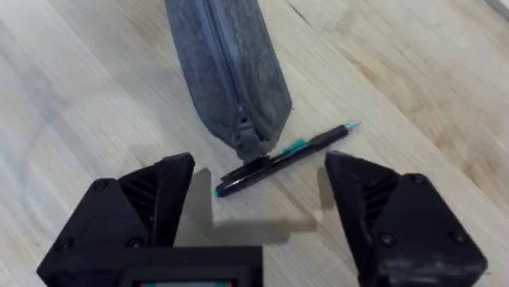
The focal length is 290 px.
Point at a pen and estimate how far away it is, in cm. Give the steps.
Position in the image: (282, 159)
Endpoints: (216, 191), (352, 122)
Apparent size = √((352 − 216)² + (191 − 122)²) = 153 px
Actual size ≈ 13.8 cm
Distance = focal length × actual size / apparent size = 290 × 13.8 / 153 = 26.2 cm
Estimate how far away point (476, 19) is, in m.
0.303
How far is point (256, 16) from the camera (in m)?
0.238
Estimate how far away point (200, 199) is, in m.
0.252
